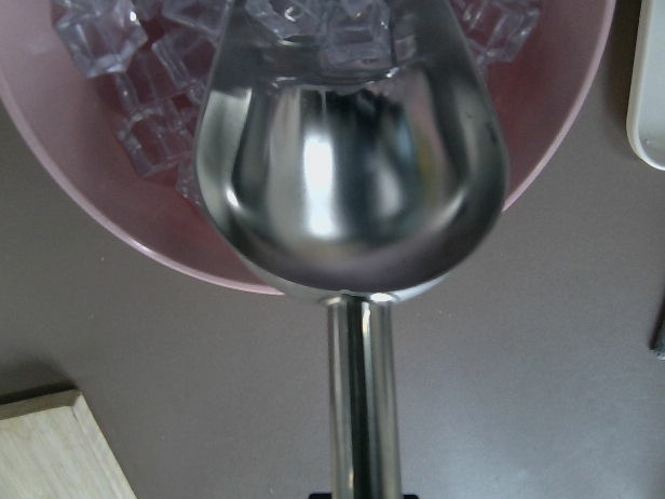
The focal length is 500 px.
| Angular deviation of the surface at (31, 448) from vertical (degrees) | 89 |
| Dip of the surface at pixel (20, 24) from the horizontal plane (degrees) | 75 |
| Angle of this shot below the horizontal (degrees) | 64 |
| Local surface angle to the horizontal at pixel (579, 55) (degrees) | 72 |
